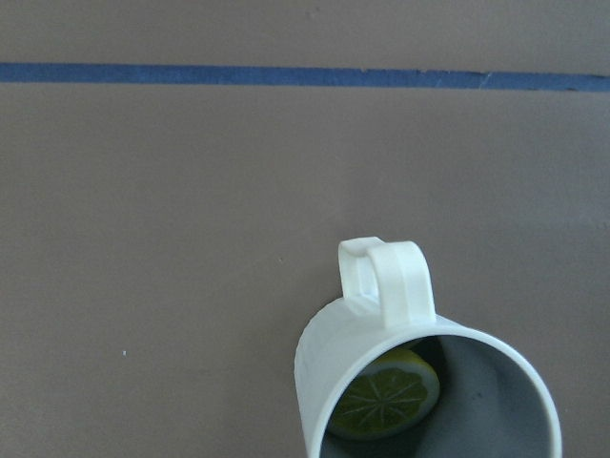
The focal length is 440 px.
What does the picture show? It shows a white mug with a piece of citrus fruit inside, on a plain surface crossed by a blue stripe.
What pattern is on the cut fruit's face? It has lines radiating from the centre, dividing it into wedge-shaped segments.
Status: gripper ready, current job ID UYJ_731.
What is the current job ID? UYJ_731
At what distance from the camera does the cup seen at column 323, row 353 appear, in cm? about 18.8cm
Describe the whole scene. A white mug lies on a plain brownish-grey surface near the bottom of the view, with its handle pointing up in the image. Inside it is what looks like a cut lemon or lime piece. A blue stripe runs across the surface near the top.
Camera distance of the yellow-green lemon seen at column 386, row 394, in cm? about 20.3cm
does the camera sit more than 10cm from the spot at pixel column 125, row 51 yes
